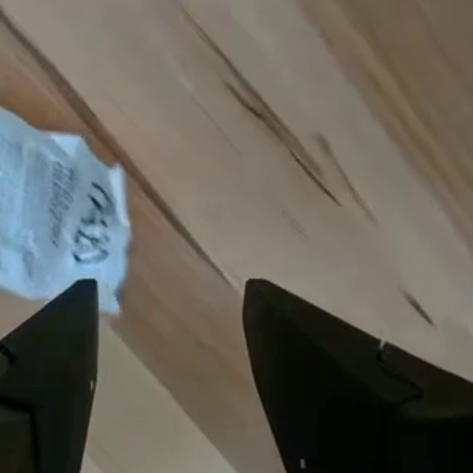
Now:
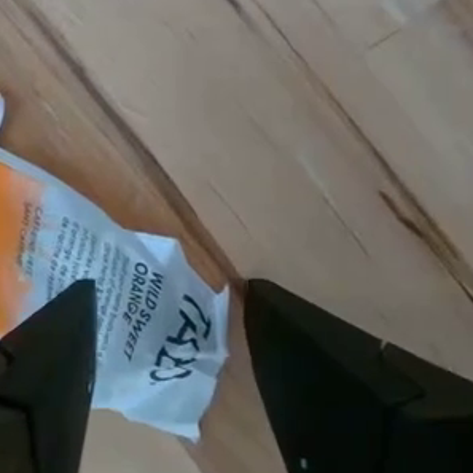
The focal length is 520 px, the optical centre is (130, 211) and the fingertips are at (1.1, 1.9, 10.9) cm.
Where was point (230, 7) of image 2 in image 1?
out of view
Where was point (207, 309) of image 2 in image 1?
[109, 191]
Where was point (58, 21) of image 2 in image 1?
out of view
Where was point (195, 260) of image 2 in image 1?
[94, 149]
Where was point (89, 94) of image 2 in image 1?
[5, 26]
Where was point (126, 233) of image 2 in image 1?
[42, 136]
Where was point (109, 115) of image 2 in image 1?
[21, 42]
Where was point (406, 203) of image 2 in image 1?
[246, 91]
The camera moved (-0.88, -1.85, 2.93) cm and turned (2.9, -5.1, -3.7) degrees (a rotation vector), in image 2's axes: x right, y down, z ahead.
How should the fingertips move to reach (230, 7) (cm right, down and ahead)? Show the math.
Match in image 1: out of view, so can't triangulate
Estimated depth ≈ 9.3 cm
Right of the camera = (x − centre x) × depth ÷ focal length = (230 − 130) × 9.3 ÷ 520 = 1.8 cm
Down from the camera = (y − centre y) × depth ÷ focal length = (7 − 211) × 9.3 ÷ 520 = -3.6 cm
Offset = (right, down, depth) − fingertips = (1.8, -3.6, 9.3) − (1.1, 1.9, 10.9) = (0.7, -5.5, -1.6) cm
Between the fingers? no
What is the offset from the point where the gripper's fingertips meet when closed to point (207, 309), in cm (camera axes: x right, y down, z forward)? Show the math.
Match in image 1: (109, 191)
Lens distortion: small
Corrected for the turn = (109, 191) rotated by (-2.9, 5.1, 3.7) degrees = (156, 218)
Parallax in y = 218 − 309 = -91 px
Pixels from centre = 218 − 211 = 7 px
Depth = (focal length × move down − pixels from centre × move ahead) ÷ parallax = (520 × (-1.85) − 7 × 2.93) ÷ (-91) = (-962 − 20.51) ÷ (-91) = -982.51 ÷ (-91) = 10.8 cm
Right of the camera = (x − centre x) × depth ÷ focal length = (207 − 130) × 10.8 ÷ 520 = 1.6 cm
Down from the camera = (y − centre y) × depth ÷ focal length = (309 − 211) × 10.8 ÷ 520 = 2.0 cm
Offset = (right, down, depth) − fingertips = (1.6, 2.0, 10.8) − (1.1, 1.9, 10.9) = (0.5, 0.1, -0.1) cm
Between the fingers? yes
